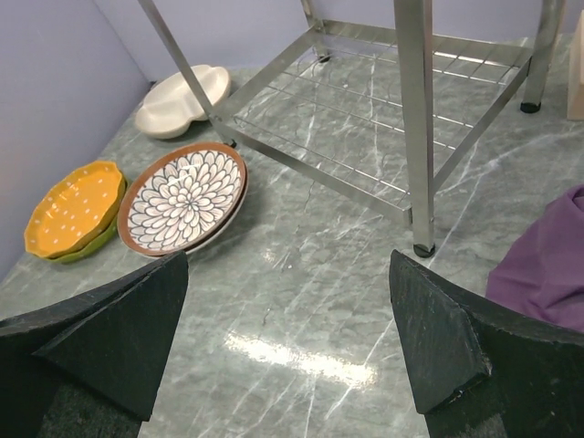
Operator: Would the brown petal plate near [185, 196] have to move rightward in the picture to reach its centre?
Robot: yes
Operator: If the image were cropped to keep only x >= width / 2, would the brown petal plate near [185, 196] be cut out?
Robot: yes
